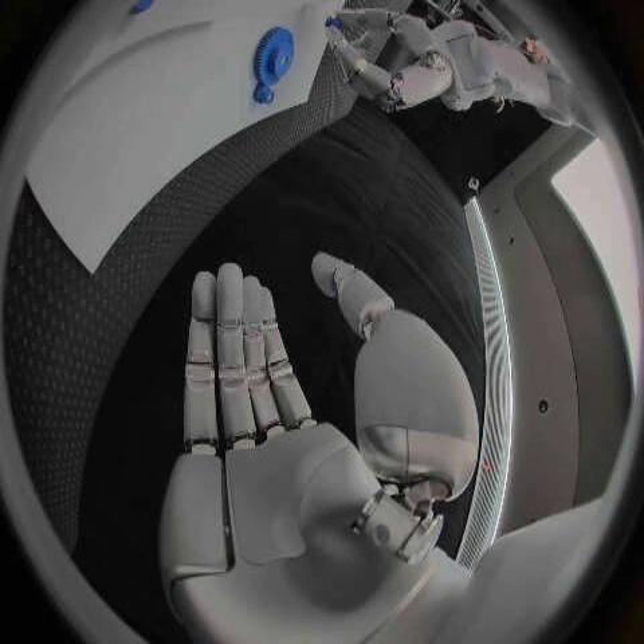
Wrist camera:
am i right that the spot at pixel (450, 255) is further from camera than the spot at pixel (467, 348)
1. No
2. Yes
2

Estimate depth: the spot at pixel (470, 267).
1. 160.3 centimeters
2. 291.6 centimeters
1

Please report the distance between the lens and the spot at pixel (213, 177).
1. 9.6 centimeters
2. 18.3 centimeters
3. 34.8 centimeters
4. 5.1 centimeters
2

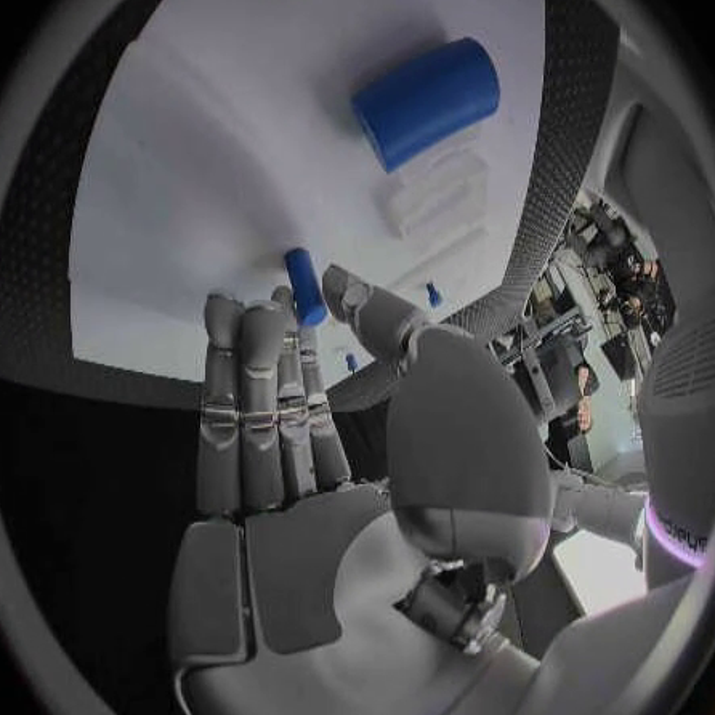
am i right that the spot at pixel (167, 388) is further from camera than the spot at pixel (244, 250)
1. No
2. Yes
2

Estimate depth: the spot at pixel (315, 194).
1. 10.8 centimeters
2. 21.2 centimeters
1

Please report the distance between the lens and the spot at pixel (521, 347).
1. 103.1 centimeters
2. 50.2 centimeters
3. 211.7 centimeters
1

